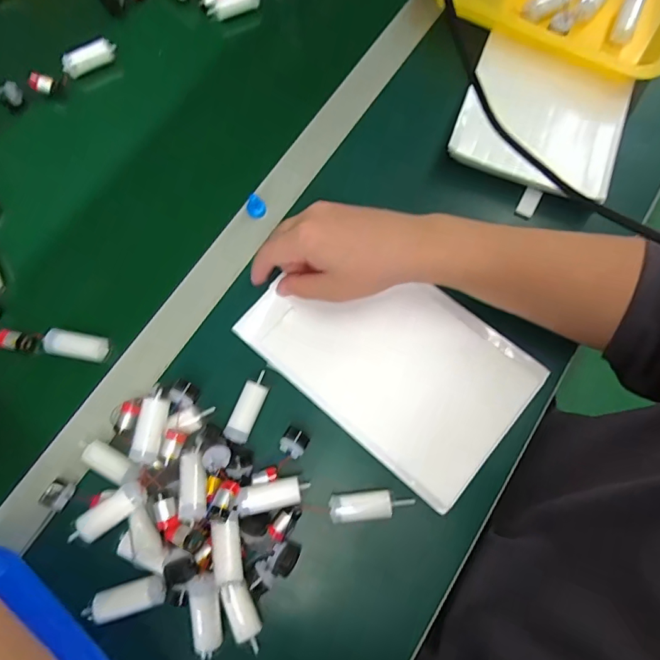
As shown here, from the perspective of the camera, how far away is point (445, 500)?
1.183 feet

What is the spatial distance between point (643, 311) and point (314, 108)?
1.710 ft

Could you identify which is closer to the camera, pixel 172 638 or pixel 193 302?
pixel 172 638

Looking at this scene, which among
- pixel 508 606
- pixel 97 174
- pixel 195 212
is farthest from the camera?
pixel 195 212

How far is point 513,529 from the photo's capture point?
1.100 feet

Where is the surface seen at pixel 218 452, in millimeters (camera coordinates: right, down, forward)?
(-86, 95, 350)

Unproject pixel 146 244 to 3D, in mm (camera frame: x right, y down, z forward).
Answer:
(-257, -119, 630)

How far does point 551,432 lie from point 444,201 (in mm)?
259

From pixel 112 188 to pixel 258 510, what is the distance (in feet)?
1.51

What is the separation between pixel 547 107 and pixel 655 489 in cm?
36.7

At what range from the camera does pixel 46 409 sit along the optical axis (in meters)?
0.49

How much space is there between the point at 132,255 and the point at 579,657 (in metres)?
0.62

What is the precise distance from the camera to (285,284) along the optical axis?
39.7cm

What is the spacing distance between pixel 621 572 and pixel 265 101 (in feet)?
2.13

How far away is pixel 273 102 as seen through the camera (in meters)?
0.64

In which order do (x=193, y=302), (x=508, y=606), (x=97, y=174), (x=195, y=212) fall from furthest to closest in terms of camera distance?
(x=195, y=212), (x=97, y=174), (x=193, y=302), (x=508, y=606)

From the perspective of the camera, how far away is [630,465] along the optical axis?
279 millimetres

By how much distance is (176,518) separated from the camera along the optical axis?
339 millimetres

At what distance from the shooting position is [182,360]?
0.40 meters

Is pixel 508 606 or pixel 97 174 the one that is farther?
pixel 97 174

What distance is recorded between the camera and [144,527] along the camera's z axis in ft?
1.11

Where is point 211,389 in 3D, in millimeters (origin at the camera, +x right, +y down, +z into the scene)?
(-103, 52, 393)

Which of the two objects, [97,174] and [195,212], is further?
[195,212]
